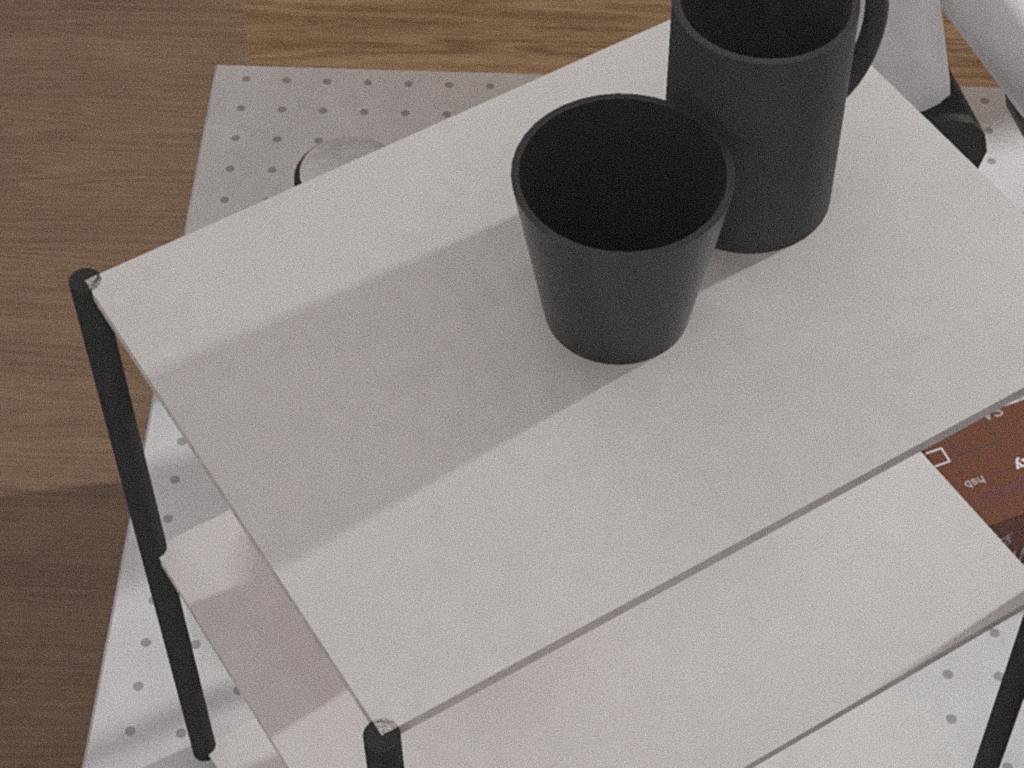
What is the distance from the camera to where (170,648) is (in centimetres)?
112.5

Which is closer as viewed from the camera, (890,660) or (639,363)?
(639,363)

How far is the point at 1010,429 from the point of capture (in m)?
1.27

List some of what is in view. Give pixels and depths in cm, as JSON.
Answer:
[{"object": "cup", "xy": [621, 203], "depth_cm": 88.6}]

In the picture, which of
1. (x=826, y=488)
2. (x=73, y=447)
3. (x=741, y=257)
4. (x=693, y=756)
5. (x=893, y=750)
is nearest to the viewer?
(x=826, y=488)

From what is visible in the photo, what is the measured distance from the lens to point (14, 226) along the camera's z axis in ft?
8.03

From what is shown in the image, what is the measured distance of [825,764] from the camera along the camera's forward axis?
3.968 ft

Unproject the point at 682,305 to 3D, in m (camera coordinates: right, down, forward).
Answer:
(0.066, -0.031, 0.850)

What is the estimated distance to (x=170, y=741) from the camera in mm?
1230

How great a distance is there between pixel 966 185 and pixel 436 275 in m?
0.23

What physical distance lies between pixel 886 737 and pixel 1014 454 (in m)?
0.18

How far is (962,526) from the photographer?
1.06m

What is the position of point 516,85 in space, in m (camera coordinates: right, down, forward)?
(0.003, -0.211, 1.544)

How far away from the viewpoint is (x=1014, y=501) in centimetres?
124.4

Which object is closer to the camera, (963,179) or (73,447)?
(963,179)

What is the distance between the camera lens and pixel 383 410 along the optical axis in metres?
0.86

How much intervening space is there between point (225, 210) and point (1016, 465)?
0.56m

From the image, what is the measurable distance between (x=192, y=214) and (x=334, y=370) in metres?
0.63
